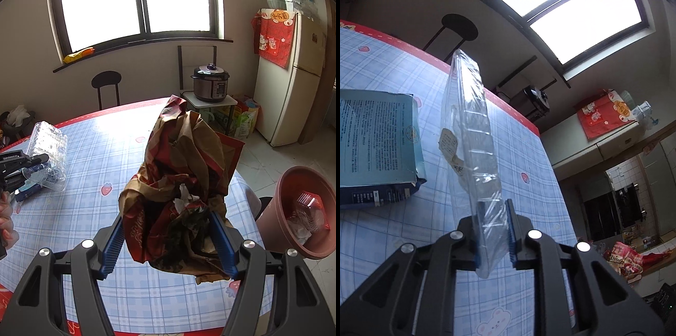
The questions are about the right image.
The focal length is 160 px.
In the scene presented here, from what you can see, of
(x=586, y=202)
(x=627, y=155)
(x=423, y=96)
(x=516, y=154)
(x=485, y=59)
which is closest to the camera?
(x=423, y=96)

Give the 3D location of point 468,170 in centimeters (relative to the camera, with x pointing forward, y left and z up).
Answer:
(7.9, 2.0, -0.1)

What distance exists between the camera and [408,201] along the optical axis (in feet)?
0.501

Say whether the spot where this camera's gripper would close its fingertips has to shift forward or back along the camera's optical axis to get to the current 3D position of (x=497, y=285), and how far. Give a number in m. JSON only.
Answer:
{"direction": "forward", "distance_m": 0.058}

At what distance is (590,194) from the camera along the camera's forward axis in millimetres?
3096

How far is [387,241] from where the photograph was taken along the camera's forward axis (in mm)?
115

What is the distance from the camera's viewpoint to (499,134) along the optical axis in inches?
13.88

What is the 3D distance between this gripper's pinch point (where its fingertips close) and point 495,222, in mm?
52

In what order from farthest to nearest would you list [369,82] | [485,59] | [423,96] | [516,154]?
[485,59] → [516,154] → [423,96] → [369,82]

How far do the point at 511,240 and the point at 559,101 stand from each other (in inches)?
69.94

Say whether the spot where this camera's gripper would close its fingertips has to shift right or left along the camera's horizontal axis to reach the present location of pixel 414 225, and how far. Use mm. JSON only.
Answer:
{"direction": "left", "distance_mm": 91}

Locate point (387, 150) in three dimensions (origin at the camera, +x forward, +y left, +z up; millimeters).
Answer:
(126, 120, 18)

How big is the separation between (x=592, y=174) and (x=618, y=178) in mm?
1925

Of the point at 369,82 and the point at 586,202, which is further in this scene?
the point at 586,202

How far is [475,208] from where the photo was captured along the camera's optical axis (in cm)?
7.5

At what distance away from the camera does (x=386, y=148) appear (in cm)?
12.5

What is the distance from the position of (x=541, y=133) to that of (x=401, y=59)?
69.66 inches

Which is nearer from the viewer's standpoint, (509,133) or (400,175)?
(400,175)

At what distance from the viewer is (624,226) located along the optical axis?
2662 millimetres

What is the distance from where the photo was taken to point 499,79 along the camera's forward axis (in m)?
1.238

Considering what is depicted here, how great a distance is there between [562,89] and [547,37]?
1.853 feet

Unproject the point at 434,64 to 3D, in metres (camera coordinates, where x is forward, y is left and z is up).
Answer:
(0.280, 0.163, 0.238)

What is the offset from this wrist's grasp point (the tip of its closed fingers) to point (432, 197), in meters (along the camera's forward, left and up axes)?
(0.050, 0.081, -0.004)

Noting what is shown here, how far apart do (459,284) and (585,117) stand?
5.711 feet

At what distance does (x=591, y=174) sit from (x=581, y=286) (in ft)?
7.355

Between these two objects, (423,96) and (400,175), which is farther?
(423,96)

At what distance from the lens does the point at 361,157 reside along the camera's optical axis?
10.6 cm
